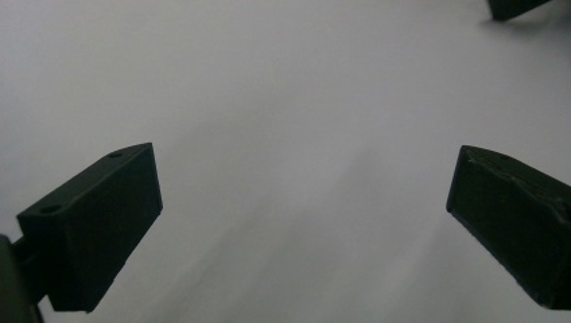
In the comparison between the spot at (61,20) and the spot at (400,271), the closer to the camera is the spot at (400,271).
Relative to the camera, the spot at (164,81) sits at a depth of 184 millimetres.
The z-distance from the camera to the spot at (430,28) is 205 millimetres.
The z-distance from the camera to the spot at (175,296) is 123 millimetres.
The distance from the camera to the spot at (442,57) comes out to 191 millimetres.
